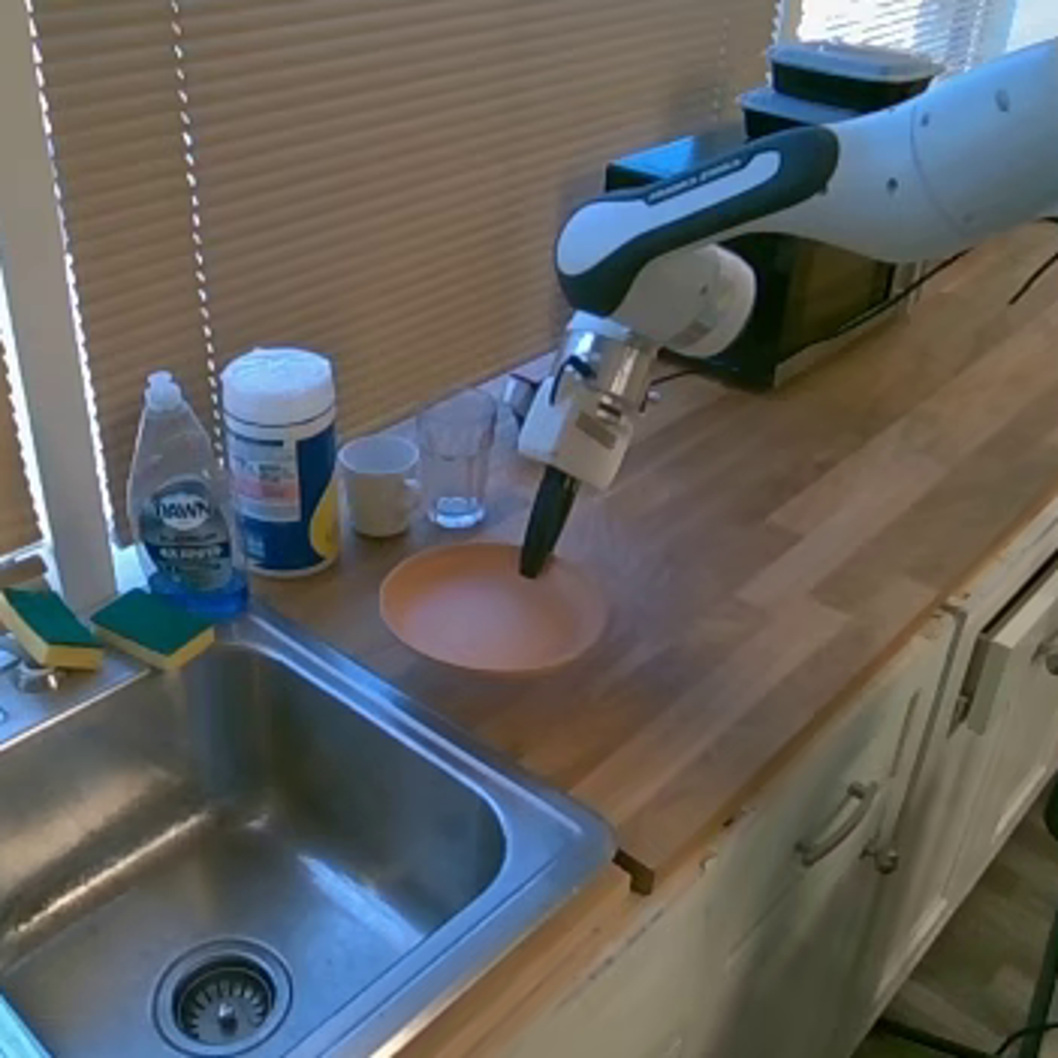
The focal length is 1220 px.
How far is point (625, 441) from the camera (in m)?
1.187
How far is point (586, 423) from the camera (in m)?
1.088
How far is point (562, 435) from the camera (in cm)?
103.5
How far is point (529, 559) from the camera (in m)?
1.121
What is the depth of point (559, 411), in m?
1.032
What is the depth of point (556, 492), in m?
1.106
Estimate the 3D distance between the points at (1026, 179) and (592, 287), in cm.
31.6
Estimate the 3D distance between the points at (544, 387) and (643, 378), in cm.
11.2
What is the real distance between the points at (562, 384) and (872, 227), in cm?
28.7
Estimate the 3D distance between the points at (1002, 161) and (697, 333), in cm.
29.0
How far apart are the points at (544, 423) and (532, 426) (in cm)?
1.1
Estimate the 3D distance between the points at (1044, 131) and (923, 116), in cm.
8.1
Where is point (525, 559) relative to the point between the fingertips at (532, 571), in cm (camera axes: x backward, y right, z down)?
0.5, -0.6, -1.1
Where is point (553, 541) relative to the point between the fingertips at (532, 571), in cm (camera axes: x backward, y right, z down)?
0.6, 1.9, -2.8
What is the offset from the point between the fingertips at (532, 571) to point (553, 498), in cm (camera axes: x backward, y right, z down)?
2.1, 1.7, -6.7
